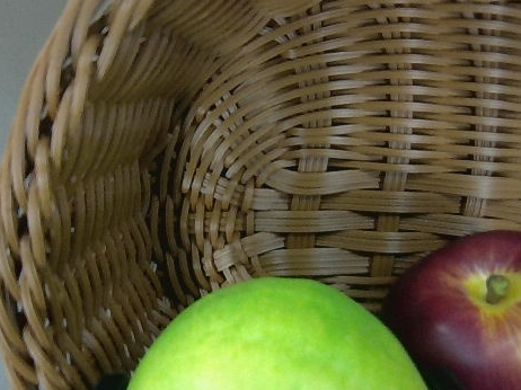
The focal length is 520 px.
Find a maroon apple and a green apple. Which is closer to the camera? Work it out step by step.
Maroon apple: at (492, 310), depth ~ 15.8 cm
Green apple: at (276, 373), depth ~ 11.7 cm
Depths: 11.7 < 15.8
Answer: green apple
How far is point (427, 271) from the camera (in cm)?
17.7
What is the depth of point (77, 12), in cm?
12.3
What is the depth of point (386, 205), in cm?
20.4
